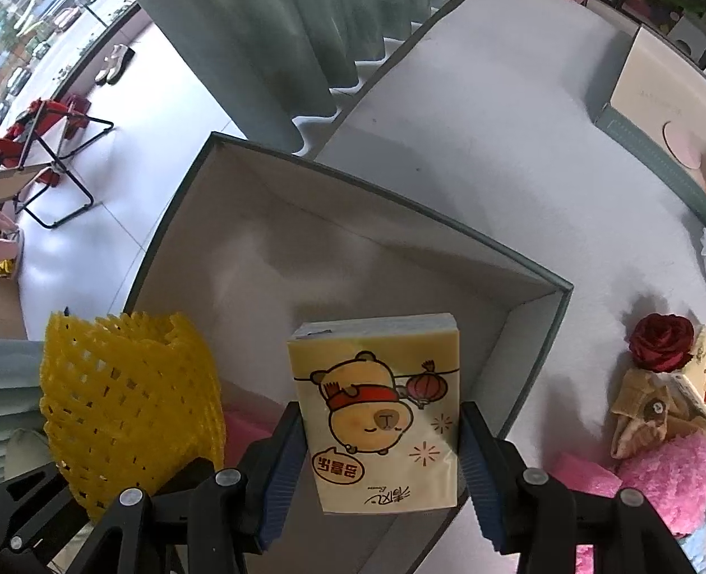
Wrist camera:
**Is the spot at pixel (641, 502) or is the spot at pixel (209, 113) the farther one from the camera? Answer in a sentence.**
It's the spot at pixel (209, 113).

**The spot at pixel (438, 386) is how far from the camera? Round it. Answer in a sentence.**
The depth is 4 in.

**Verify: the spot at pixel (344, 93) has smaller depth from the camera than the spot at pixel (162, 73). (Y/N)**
Y.

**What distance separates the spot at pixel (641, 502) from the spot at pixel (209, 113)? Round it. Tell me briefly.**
Around 51 in, point to point.

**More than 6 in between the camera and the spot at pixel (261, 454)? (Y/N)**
N.

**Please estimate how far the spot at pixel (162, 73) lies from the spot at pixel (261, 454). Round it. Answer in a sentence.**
That's roughly 66 in.

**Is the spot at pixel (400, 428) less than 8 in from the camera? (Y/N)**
Y.

